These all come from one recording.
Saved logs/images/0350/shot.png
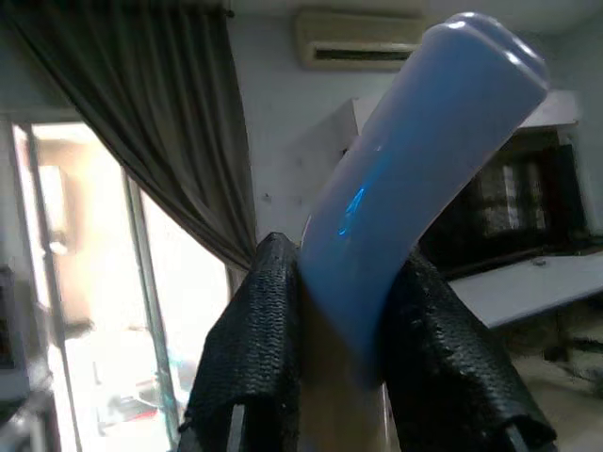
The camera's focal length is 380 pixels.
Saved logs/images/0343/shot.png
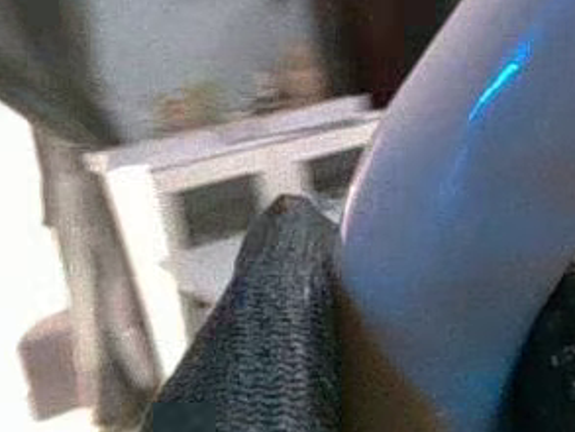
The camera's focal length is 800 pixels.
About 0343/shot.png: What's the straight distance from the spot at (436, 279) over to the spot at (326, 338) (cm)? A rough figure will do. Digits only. 1
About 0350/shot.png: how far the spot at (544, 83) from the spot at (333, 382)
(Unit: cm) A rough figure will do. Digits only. 7
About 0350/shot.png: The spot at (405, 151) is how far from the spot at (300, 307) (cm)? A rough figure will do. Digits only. 4
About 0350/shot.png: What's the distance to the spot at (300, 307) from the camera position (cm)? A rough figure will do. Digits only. 8
